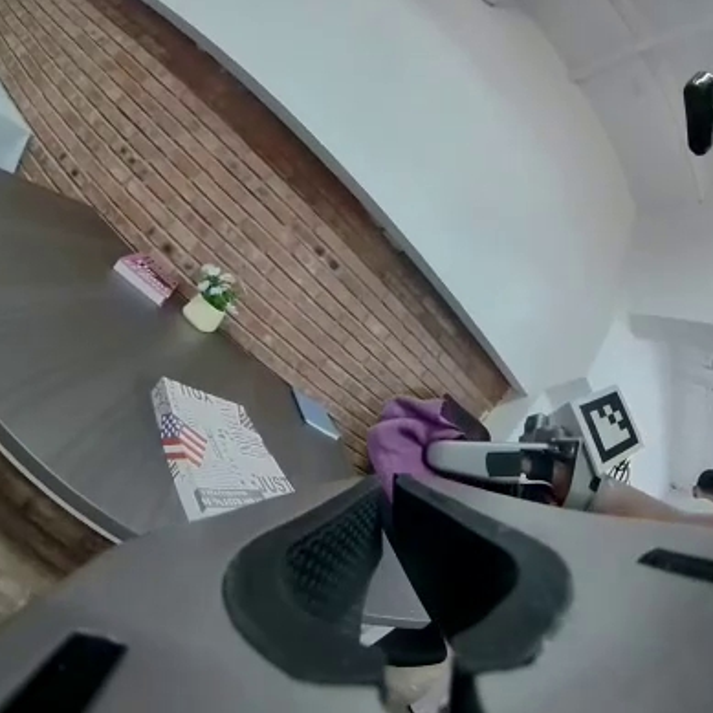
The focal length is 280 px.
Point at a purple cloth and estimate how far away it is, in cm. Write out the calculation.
Pixel: (411, 424)
Edges: (371, 462), (445, 417)
Apparent span = sqrt((445 - 371)^2 + (462 - 417)^2) = 87 px
Physical span: about 7.2 cm
Distance = focal length * physical span / apparent span = 280 * 7.2 / 87 = 23.2 cm
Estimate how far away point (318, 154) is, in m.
0.826
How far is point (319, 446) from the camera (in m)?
0.729
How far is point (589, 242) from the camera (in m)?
1.288
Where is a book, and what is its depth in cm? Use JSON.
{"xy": [224, 470], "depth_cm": 30.2}
